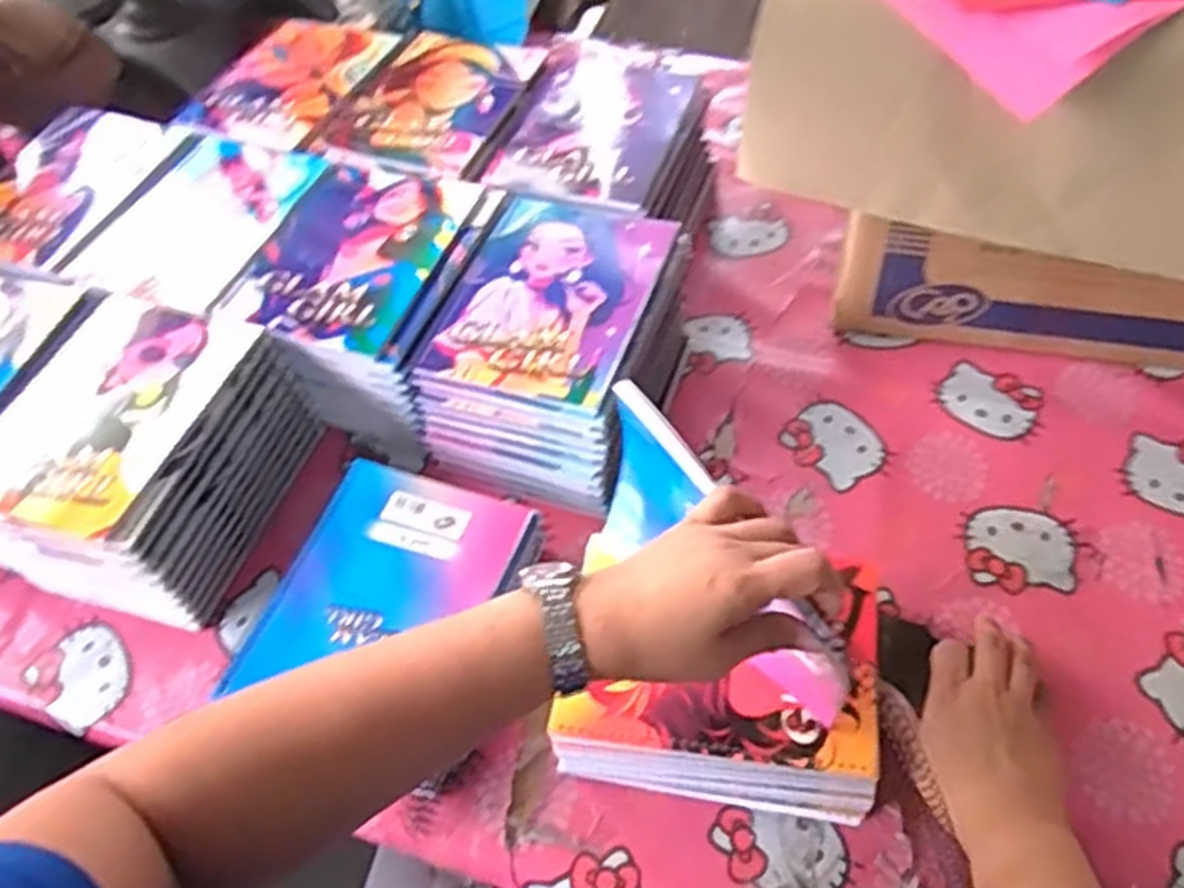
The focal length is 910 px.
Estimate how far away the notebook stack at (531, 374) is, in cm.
75.5
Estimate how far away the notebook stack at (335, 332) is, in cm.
79.1
